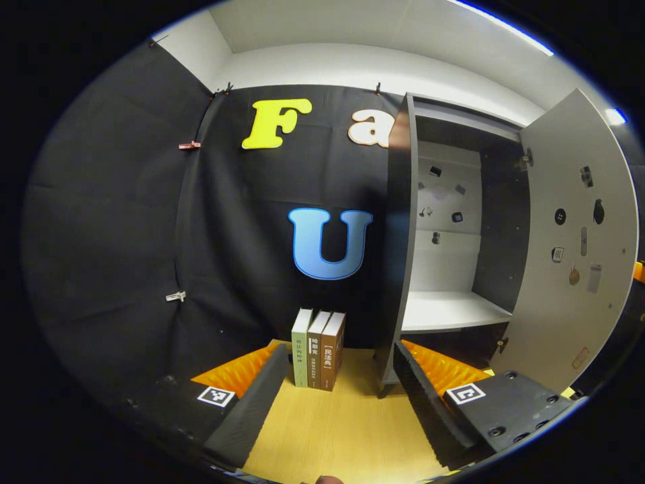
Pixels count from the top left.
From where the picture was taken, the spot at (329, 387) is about 53.3 centimetres away.
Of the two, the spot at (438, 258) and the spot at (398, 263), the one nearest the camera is the spot at (398, 263).
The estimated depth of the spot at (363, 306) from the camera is 87.4 centimetres.
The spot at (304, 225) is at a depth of 84.8 centimetres.
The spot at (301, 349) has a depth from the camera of 52.9 centimetres.
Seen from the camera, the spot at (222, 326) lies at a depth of 82.2 centimetres.
